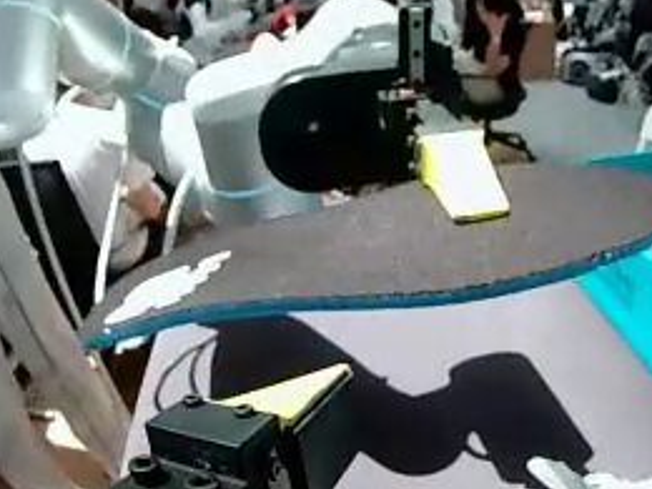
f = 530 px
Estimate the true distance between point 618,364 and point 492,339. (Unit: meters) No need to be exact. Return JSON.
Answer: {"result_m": 0.16}
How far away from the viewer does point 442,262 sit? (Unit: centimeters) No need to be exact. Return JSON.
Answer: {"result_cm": 17}
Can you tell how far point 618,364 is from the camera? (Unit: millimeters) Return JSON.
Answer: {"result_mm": 548}
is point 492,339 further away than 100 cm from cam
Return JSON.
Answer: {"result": false}
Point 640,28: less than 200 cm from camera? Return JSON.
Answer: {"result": false}
